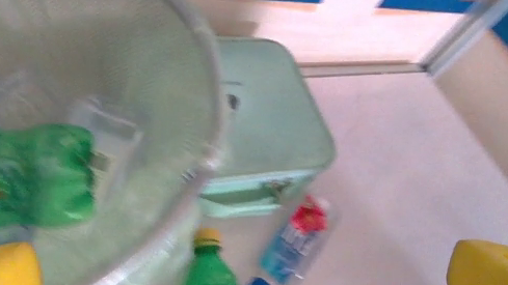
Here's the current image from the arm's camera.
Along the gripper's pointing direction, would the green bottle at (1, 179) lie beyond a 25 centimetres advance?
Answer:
no
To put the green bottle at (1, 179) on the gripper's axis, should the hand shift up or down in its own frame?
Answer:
down
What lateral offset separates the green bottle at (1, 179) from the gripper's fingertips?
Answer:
123 millimetres left
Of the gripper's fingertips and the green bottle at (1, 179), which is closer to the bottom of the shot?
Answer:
the gripper's fingertips
